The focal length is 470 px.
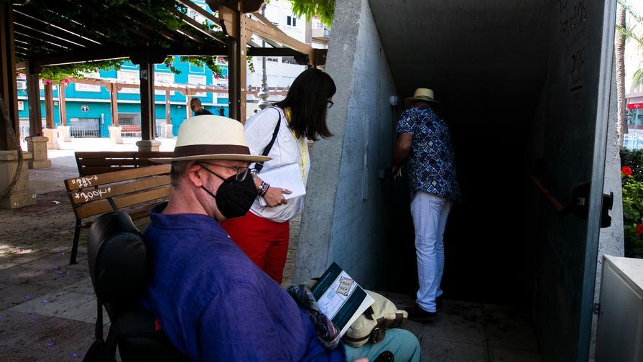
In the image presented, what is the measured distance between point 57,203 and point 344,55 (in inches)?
269

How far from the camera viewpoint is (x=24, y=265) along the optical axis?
5.02 meters

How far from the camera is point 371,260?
4.80 m

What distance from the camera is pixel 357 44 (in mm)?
3691

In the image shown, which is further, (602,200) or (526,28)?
(526,28)

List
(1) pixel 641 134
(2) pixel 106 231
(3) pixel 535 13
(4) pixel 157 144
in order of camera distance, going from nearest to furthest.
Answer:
1. (2) pixel 106 231
2. (3) pixel 535 13
3. (4) pixel 157 144
4. (1) pixel 641 134

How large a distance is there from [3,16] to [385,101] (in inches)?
270

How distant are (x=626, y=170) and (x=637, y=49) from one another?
691 inches

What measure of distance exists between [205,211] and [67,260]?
418cm

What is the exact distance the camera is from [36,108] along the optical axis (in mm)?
14951

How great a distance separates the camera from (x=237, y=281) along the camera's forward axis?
140cm

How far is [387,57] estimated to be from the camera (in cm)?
487

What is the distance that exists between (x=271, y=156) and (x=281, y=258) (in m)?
0.69

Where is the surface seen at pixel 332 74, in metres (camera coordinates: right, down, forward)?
(0.09, -0.82, 3.61)

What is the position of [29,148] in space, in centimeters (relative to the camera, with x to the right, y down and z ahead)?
(-836, -96, 1428)

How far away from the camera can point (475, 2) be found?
12.7ft

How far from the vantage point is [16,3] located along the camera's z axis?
7924mm

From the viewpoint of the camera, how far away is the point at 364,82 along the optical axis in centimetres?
398

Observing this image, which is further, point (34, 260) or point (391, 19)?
point (34, 260)

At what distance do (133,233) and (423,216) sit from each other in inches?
102

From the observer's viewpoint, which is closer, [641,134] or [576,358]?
[576,358]

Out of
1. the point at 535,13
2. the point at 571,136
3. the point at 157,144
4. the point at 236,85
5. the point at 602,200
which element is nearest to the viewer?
the point at 602,200

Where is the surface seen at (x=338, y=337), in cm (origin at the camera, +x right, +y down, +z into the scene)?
(7, 60, 185)
